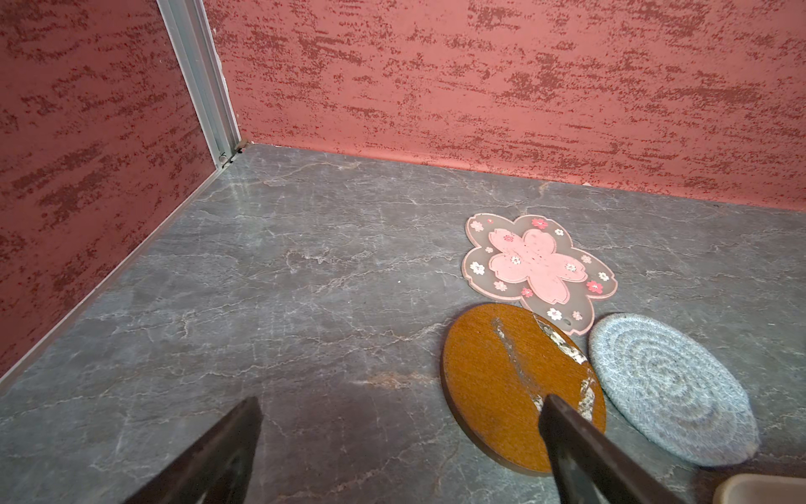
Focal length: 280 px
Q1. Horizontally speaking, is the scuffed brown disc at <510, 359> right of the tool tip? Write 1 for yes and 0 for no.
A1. 1

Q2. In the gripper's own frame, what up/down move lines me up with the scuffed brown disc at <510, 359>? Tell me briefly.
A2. It's 7.2 centimetres down in the gripper's frame.

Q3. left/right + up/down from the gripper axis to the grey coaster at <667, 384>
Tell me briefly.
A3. Move 20.2 centimetres right and 9.2 centimetres down.

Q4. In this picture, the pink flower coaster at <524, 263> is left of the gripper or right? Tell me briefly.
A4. Easy: right.

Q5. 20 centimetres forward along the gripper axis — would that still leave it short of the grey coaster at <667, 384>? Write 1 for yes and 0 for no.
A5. 0

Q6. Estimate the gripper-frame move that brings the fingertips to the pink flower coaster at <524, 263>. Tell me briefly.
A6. You'd move 12.7 centimetres right, 5.3 centimetres down and 18.8 centimetres forward.

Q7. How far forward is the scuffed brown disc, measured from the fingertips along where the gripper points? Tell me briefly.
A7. Close to 8.8 centimetres.

